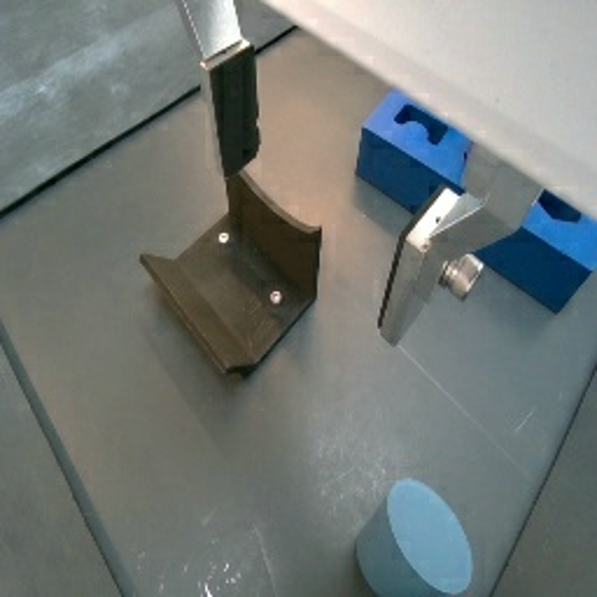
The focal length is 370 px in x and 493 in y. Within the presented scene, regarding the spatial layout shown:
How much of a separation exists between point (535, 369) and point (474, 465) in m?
0.093

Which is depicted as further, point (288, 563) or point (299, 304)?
point (299, 304)

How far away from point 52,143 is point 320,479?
396mm

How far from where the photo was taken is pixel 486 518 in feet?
0.865

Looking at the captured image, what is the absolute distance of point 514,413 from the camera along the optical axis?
0.977 feet

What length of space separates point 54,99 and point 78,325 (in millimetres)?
214

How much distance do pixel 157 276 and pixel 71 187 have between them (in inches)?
7.37

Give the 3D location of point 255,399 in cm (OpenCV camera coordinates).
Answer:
(-3.0, 6.3, 30.2)

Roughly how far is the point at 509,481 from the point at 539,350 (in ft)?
0.331

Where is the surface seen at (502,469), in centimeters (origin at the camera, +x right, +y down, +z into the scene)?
(16.3, 10.0, 27.8)

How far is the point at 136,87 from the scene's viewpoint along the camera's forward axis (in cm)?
44.7

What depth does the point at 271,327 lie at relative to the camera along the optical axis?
12.77 inches

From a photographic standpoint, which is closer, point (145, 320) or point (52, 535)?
point (52, 535)

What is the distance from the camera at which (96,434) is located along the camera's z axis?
0.948ft

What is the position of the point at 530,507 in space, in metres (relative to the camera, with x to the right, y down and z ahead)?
(0.177, 0.116, 0.267)

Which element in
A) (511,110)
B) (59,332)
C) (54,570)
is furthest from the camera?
(59,332)

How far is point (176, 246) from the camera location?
372mm

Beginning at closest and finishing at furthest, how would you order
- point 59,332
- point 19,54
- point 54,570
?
point 54,570
point 59,332
point 19,54

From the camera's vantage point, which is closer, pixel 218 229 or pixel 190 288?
pixel 190 288

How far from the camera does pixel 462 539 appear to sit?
16.7cm

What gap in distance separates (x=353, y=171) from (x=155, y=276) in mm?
238

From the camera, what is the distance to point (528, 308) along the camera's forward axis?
341 mm

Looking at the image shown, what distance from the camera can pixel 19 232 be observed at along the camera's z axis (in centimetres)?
38.0
